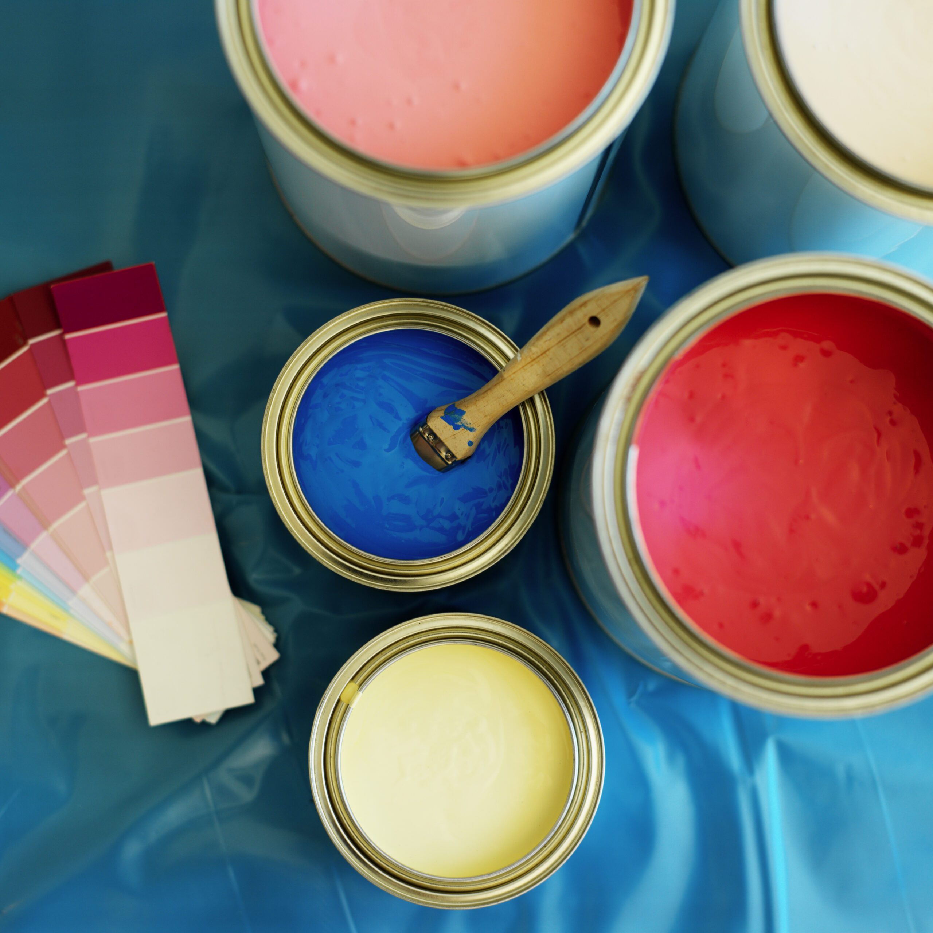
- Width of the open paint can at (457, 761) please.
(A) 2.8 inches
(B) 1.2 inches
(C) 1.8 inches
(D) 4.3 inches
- D
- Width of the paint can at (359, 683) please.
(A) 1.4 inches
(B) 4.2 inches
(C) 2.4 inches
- B
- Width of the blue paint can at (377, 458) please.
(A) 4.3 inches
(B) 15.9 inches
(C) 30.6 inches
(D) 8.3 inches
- A
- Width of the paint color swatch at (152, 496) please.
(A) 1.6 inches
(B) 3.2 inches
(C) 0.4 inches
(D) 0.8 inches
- A
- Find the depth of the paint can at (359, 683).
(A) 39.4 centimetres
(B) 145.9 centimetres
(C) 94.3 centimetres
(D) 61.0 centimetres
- A
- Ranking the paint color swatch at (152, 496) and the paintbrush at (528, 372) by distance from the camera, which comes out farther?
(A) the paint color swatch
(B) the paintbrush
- A
